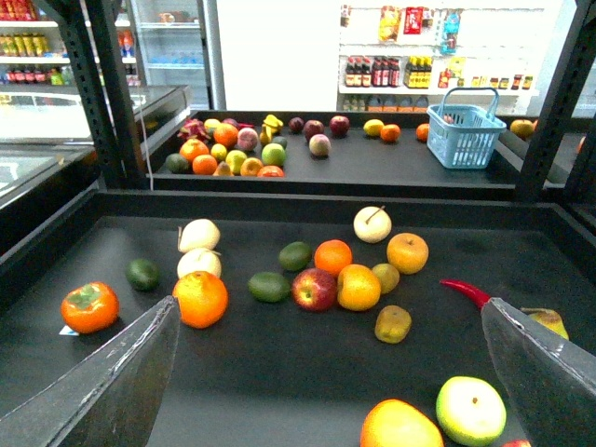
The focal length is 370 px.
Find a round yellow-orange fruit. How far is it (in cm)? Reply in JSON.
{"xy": [358, 288], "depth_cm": 67.6}
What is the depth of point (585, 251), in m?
0.82
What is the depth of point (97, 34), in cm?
83.0
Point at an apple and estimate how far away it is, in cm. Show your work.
Location: (315, 290)
Endpoints: (291, 290), (336, 290)
Size in pixels = 336 - 291 = 45 px
Real size ≈ 8.3 cm
Depth = focal length · real size / size in pixels = 370 · 8.3 / 45 = 68.2 cm
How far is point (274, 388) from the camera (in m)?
0.56
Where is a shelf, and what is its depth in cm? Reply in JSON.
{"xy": [278, 373], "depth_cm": 58.4}
